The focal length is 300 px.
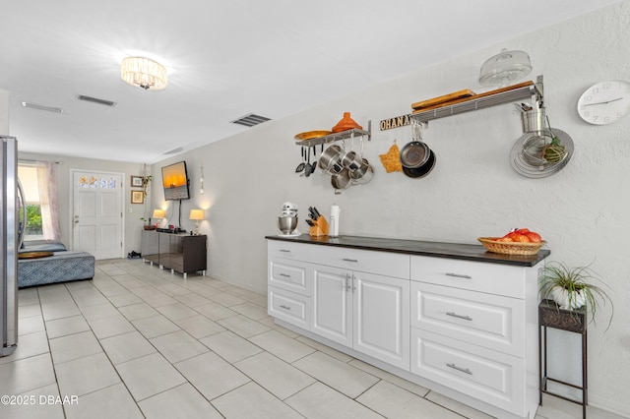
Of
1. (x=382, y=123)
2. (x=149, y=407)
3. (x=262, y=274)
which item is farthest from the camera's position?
(x=262, y=274)

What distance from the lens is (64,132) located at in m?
4.68

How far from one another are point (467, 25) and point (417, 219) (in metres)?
1.43

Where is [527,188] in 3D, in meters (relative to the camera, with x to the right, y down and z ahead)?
(1.43, -0.14, 2.04)

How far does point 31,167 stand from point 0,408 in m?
6.47

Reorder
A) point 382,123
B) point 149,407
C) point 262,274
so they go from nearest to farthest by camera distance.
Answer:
point 149,407, point 382,123, point 262,274

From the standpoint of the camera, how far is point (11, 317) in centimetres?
248

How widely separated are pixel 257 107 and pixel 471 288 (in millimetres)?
2938

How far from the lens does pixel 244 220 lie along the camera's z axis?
4.57 metres

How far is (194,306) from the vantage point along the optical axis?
3.72 meters

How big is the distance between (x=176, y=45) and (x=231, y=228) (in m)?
3.03

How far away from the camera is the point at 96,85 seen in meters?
2.95

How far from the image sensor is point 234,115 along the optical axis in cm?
390

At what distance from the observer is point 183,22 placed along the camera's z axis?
197 centimetres

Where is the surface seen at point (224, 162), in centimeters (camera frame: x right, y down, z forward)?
(-149, -78, 503)

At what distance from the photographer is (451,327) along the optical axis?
6.04 ft

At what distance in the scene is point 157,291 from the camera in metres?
4.39

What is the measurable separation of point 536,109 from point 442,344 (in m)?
1.59

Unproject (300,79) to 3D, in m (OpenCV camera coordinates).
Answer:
(-0.13, -1.22, 2.83)

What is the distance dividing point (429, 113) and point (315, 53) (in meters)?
1.00

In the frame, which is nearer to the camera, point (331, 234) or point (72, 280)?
point (331, 234)

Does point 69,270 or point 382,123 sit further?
point 69,270

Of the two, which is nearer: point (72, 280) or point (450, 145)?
point (450, 145)
